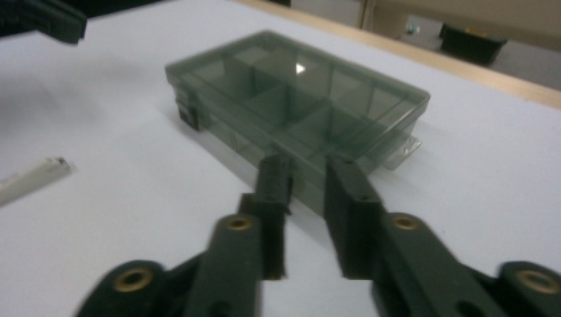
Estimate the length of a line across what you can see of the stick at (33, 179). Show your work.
Physical size ≈ 1.6 cm
Edge pixels: (29, 169), (38, 188)
Size in pixels = √((38 - 29)² + (188 - 169)²) = 21 px
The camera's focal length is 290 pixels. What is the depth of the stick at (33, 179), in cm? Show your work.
Depth = focal length × physical size / size in pixels = 290 × 1.6 / 21 = 22.1 cm
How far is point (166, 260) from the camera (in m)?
0.179
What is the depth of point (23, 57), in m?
0.375
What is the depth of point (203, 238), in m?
0.191
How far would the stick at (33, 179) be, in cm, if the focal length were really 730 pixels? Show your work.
Depth = focal length × physical size / size in pixels = 730 × 1.6 / 21 = 55.6 cm
